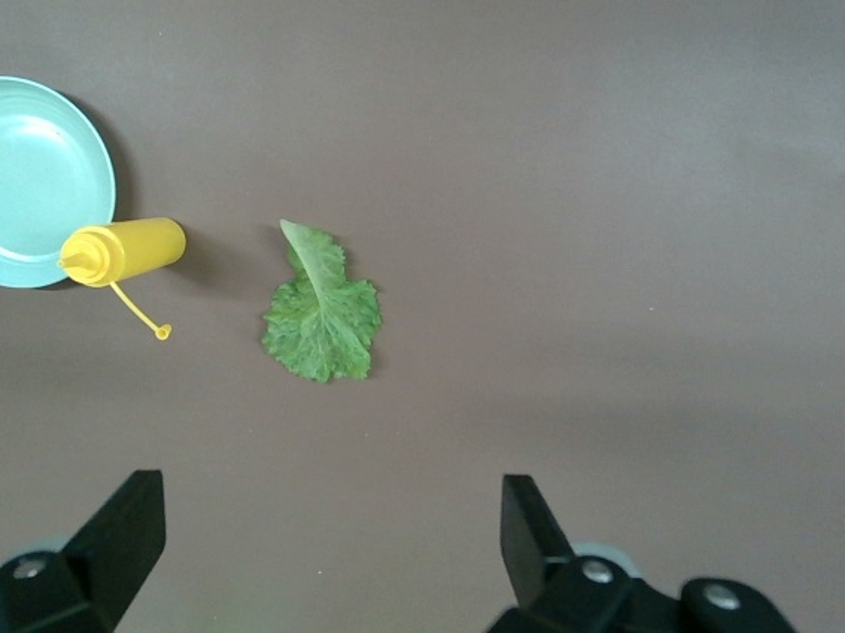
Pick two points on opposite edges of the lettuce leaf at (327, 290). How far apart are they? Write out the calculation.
True size ≈ 14.5 cm
Edges: (311, 381), (336, 241)
Size in pixels = √((336 - 311)² + (381 - 241)²) = 142 px
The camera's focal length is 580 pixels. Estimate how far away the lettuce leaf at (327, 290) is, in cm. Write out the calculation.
Distance from the camera = focal length · true size / size in pixels = 580 · 14.5 / 142 = 59.2 cm
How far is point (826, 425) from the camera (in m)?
0.584
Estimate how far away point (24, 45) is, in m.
0.546
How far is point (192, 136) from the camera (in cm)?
55.5
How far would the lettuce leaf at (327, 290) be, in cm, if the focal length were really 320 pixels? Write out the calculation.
Distance from the camera = focal length · true size / size in pixels = 320 · 14.5 / 142 = 32.7 cm
